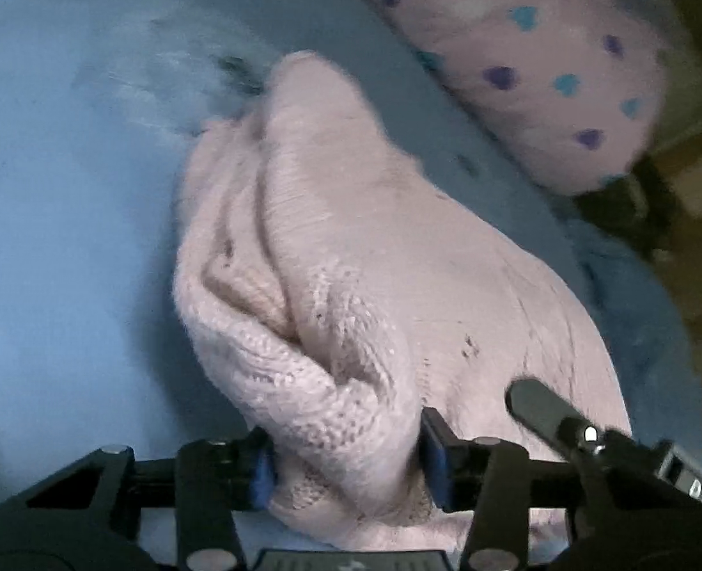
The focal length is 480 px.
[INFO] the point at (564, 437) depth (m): 0.17
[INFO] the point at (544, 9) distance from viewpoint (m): 0.55
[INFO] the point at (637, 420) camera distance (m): 0.63
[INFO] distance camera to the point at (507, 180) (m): 0.69
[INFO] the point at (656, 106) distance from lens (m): 0.67
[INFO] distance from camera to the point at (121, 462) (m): 0.09
